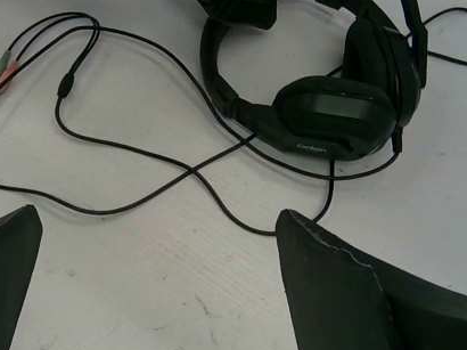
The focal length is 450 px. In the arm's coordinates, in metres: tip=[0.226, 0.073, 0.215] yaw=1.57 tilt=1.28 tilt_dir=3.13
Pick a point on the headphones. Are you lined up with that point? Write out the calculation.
Headphones: pixel (342, 117)
Where the gripper would land if lowered straight down: (158, 293)
Gap right in the picture ~ 0.131 m
Gap up in the picture ~ 0.117 m
Picture right, in the arm's axes = (cos(yaw), sin(yaw)) = (cos(1.57), sin(1.57)) = (0.001, 1.000)
Picture up, in the arm's axes = (-sin(yaw), cos(yaw)) = (-1.000, 0.001)
Move = gap right * picture right + gap up * picture up = 0.131 * (0.001, 1.000) + 0.117 * (-1.000, 0.001) = (-0.117, 0.131) m
Goal = tip + move = (0.226, 0.073) + (-0.117, 0.131) = (0.109, 0.204) m
Length of the move = sqrt((-0.117)**2 + 0.131**2) = 0.176 m
Lined up (within 0.02 m)? 0.176 >= 0.02, so no
